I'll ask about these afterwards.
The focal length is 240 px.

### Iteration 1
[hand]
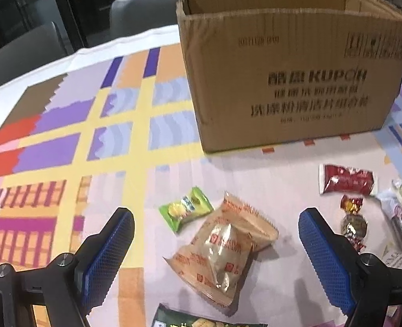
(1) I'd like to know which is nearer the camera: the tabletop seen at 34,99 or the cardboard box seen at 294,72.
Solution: The closer one is the cardboard box.
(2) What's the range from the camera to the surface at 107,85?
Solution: Approximately 41.2 cm.

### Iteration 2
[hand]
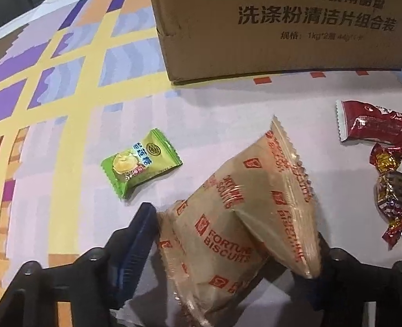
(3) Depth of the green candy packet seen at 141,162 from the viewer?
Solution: Its depth is about 13.5 cm.
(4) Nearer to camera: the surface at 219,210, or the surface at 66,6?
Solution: The surface at 219,210, it seems.

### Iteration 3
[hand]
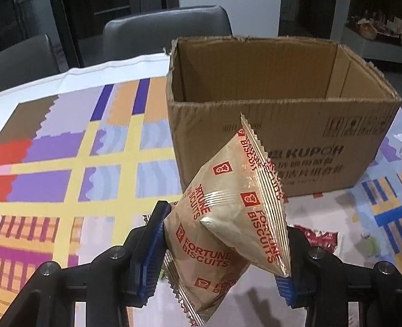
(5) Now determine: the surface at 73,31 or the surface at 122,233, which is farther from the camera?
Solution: The more distant is the surface at 73,31.
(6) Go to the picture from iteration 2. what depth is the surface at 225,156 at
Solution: 14.6 cm, roughly.
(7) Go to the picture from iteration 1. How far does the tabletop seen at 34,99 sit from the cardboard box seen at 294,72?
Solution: About 54.9 cm, straight-line.
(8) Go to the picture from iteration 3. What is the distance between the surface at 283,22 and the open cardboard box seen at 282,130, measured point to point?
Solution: 361.0 cm or so.
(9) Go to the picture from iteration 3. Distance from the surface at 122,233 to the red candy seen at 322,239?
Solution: It comes to 23.2 cm.
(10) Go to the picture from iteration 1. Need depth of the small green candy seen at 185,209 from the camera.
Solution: About 21.6 cm.
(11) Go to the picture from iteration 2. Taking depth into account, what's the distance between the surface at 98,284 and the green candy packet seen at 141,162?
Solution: It's about 8.0 cm.
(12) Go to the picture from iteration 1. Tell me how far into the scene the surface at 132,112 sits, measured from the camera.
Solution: The surface at 132,112 sits about 34.2 cm away.
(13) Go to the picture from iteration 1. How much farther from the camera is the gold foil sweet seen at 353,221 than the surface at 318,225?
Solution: 7.9 cm farther.
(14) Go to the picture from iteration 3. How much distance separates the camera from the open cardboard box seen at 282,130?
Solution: Around 19.9 cm.
